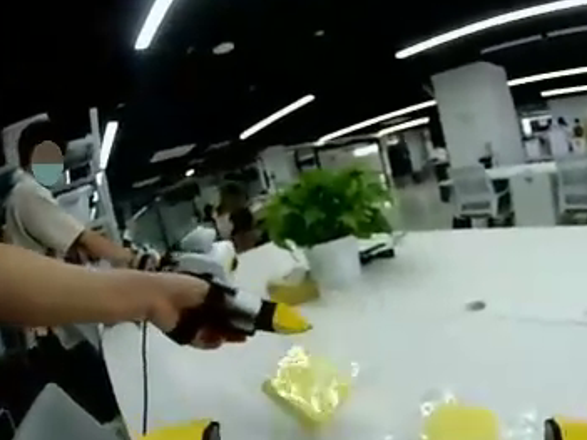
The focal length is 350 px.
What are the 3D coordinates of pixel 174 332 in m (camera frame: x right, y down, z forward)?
(-0.150, 0.128, 0.401)

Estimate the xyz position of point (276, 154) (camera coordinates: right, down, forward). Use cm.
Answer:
(-30.3, -108.3, 585.6)

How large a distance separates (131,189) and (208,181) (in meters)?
1.503

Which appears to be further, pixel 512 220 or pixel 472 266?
pixel 512 220

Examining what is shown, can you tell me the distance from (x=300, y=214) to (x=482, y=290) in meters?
0.481

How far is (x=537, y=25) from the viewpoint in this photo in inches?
138.97

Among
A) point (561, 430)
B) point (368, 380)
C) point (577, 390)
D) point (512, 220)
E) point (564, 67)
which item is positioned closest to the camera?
point (561, 430)

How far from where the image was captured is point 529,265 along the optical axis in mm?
665

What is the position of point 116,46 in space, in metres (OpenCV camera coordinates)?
(-1.736, -1.630, 2.720)

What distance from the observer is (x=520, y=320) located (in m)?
0.460

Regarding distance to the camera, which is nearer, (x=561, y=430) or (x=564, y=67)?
(x=561, y=430)

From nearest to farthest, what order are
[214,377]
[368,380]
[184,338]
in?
[184,338] < [368,380] < [214,377]

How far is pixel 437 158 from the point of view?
5442 millimetres

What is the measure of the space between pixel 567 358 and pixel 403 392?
22.5 cm

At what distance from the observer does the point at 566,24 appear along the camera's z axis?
10.816 feet

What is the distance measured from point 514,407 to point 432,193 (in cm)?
538.2

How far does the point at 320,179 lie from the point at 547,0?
145.88 inches

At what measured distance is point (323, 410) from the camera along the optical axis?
352 millimetres

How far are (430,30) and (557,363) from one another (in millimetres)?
4425

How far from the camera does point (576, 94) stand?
446.3 centimetres

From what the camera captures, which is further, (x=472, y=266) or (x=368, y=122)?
(x=368, y=122)

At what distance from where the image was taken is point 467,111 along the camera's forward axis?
5037mm

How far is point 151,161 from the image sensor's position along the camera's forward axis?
5.853m
